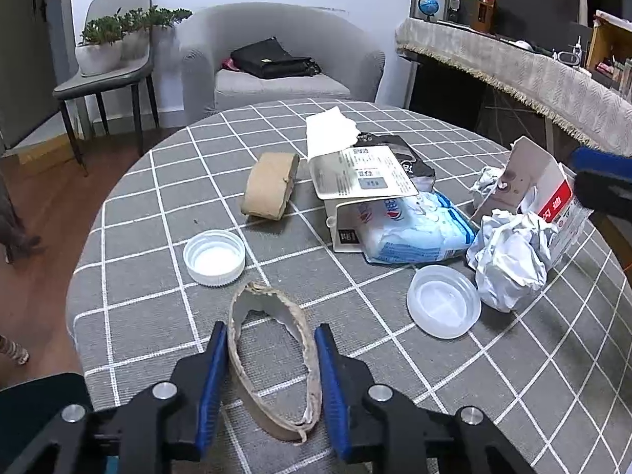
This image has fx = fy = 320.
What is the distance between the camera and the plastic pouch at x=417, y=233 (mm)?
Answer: Approximately 156 millimeters.
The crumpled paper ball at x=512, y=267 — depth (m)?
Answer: 0.114 meters.
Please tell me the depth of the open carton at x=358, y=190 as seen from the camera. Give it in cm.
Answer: The camera is 15.2 centimeters from the open carton at x=358, y=190.
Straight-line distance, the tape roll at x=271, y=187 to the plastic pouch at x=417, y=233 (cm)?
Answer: approx 8.4 centimeters
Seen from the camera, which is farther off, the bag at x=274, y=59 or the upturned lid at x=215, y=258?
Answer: It would be the bag.
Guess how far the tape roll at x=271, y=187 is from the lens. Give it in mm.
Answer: 171 millimeters or so.
